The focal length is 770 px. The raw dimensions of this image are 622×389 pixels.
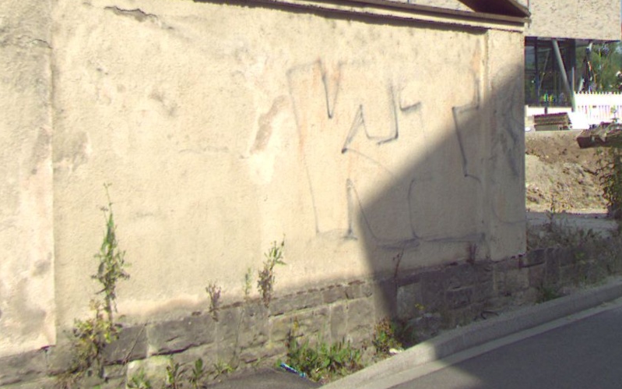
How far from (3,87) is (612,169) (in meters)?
7.35

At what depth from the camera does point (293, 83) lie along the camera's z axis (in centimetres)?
540

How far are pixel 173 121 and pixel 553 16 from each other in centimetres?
4546

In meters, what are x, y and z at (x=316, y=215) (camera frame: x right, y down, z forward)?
(0.03, 0.14, 5.59)

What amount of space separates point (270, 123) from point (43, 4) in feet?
5.76

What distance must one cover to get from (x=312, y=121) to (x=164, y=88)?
4.04 feet

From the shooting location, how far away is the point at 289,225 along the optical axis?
543 cm

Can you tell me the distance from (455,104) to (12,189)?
12.5ft

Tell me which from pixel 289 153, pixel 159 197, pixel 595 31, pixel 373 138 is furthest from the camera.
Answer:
pixel 595 31

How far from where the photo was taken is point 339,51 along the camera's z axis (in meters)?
5.67

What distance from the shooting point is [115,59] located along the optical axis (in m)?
4.48

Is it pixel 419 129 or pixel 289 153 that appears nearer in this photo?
pixel 289 153

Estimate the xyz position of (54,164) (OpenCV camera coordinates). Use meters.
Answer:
(-1.42, -0.16, 4.24)

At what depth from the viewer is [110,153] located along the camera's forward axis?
14.8 feet

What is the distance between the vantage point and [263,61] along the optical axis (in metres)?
5.22

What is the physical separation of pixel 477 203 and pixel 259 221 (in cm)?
241

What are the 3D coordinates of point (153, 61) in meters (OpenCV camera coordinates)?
(-0.96, -0.78, 4.64)

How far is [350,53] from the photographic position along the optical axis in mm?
5742

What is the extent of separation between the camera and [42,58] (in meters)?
4.12

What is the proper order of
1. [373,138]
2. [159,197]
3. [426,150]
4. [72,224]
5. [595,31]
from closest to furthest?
[72,224] → [159,197] → [373,138] → [426,150] → [595,31]

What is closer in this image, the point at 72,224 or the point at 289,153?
the point at 72,224

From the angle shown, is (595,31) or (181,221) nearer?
(181,221)

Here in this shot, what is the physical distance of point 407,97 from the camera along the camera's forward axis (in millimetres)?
6191
